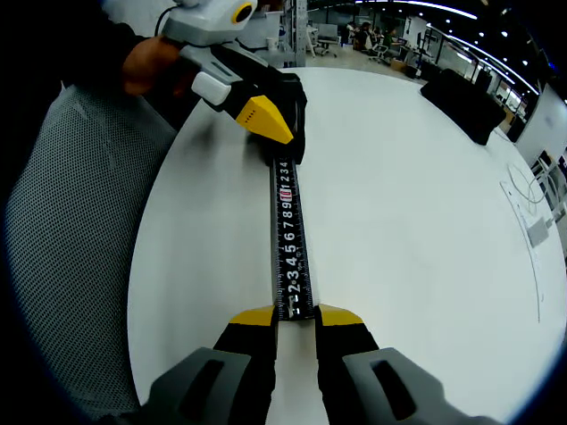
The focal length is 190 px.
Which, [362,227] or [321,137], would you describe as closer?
[362,227]

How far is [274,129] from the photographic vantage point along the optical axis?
14.7 cm

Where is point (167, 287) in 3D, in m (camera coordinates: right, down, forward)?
(-0.102, 0.065, 0.134)

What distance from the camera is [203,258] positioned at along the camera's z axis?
0.147m

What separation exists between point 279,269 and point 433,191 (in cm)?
19.4

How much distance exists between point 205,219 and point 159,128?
0.210m

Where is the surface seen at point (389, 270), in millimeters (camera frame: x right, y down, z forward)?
(86, 46, 131)

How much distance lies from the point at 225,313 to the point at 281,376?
0.206ft

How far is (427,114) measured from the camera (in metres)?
0.275

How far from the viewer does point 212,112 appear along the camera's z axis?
0.285 m

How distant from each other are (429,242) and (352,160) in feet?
0.398

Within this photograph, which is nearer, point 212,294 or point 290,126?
point 212,294

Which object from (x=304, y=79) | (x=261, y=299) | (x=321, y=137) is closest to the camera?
(x=261, y=299)

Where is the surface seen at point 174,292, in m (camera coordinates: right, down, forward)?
(-0.093, 0.067, 0.132)

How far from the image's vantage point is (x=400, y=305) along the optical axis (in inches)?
4.49

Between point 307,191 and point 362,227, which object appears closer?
point 362,227

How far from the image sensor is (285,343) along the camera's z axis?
10.9 cm

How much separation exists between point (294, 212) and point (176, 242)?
0.371 ft

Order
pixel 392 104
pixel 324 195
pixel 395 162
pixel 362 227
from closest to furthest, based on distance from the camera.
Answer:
pixel 362 227 < pixel 324 195 < pixel 395 162 < pixel 392 104

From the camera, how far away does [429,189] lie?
0.171 metres

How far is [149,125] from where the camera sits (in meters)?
0.225

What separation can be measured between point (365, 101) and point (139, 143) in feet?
1.277

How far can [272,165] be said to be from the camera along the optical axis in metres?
0.186
